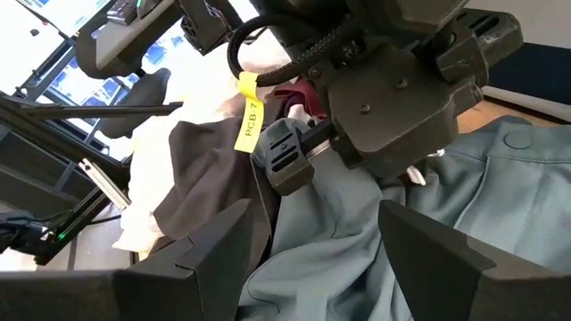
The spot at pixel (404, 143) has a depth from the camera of 132 mm.
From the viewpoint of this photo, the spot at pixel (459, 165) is 238 mm away.
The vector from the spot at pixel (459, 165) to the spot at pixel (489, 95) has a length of 121 mm.
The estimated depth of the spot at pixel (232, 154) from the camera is 284 mm.
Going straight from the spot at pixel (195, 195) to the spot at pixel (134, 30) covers 800 mm.
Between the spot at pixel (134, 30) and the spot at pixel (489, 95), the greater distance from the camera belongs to the spot at pixel (134, 30).
